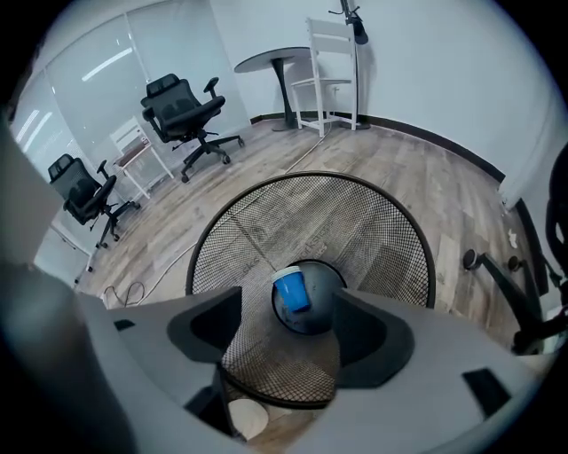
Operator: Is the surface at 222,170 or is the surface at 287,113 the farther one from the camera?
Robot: surface at 287,113
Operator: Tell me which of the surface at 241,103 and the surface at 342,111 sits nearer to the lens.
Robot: surface at 342,111
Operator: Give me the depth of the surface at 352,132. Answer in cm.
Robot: 92.3
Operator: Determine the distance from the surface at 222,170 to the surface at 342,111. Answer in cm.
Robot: 140.0
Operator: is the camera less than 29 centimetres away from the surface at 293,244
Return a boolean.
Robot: False
